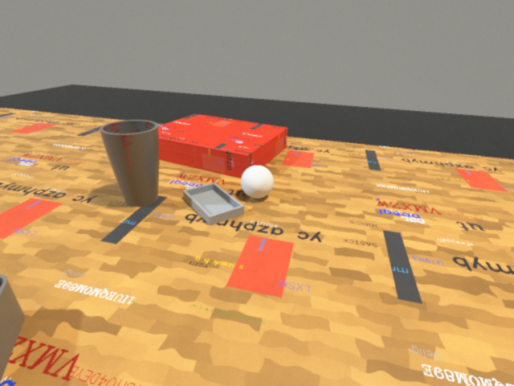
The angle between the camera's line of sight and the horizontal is 28 deg.
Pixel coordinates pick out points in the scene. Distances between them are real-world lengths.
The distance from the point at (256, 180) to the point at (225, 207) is 4.8cm.
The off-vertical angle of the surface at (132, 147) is 5 deg.
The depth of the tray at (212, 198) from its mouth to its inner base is 0.8cm.
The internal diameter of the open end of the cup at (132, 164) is 5.2cm.
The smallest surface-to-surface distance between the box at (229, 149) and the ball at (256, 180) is 2.8cm.
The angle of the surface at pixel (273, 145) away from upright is 0 deg.
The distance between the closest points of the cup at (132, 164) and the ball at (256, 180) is 9.6cm.
